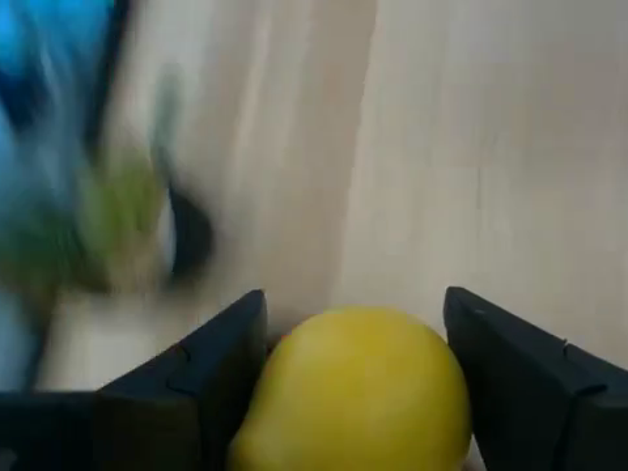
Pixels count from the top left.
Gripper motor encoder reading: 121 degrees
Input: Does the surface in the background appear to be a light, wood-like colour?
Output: Yes, it does.
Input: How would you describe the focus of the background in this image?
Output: The background is noticeably blurred.
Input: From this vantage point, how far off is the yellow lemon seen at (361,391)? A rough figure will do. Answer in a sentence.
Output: The yellow lemon seen at (361,391) lies at roughly 0.07 metres from the camera.
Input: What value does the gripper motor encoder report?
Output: 121 degrees
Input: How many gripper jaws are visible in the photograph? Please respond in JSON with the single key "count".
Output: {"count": 2}
